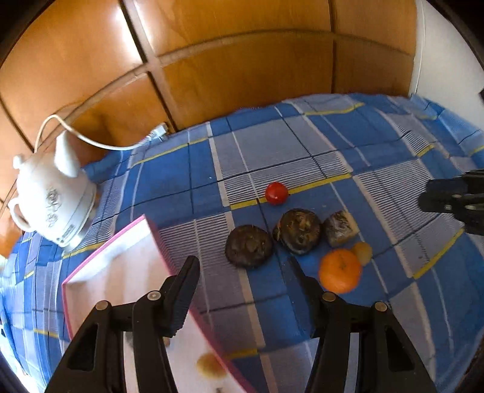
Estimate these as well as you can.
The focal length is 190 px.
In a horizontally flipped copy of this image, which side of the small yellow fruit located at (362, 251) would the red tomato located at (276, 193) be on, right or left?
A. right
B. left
A. right

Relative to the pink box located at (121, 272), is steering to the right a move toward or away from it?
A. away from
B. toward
A. away from

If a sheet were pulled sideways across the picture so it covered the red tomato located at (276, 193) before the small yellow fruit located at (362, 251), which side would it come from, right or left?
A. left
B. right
A. left

